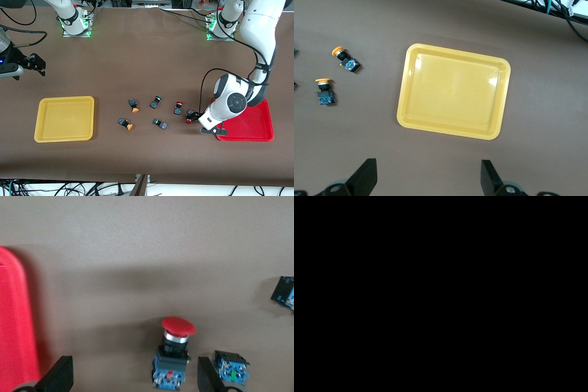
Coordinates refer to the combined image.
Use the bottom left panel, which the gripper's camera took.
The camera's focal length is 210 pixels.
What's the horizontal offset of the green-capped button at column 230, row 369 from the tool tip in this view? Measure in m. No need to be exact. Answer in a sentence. The lateral shift required before the jaws line up with the green-capped button at column 230, row 369 is 0.10 m right.
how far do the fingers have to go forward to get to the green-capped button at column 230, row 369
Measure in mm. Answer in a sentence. The gripper's remaining advance to be level with the green-capped button at column 230, row 369 is 76 mm.
